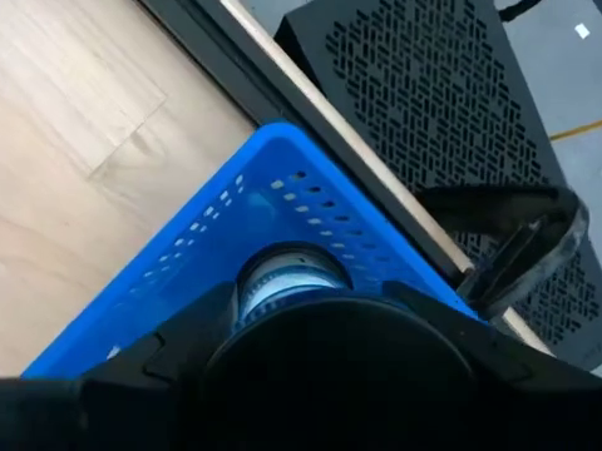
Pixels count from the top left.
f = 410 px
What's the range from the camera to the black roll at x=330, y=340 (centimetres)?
6.3

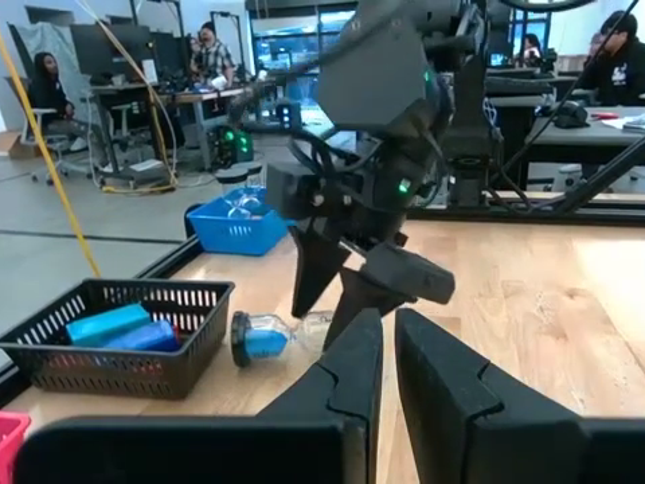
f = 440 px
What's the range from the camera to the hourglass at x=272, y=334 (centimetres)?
36.3

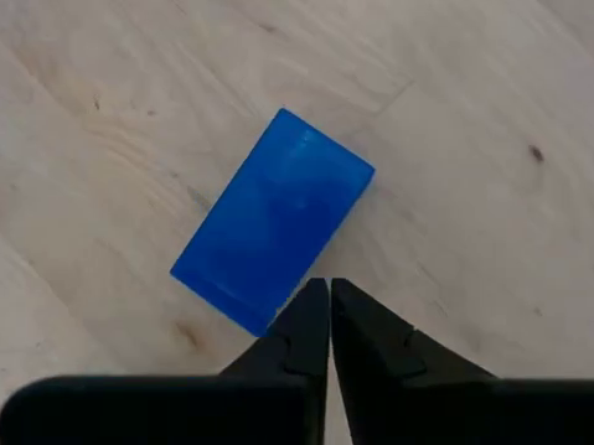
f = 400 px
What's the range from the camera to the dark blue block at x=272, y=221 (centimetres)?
11.8

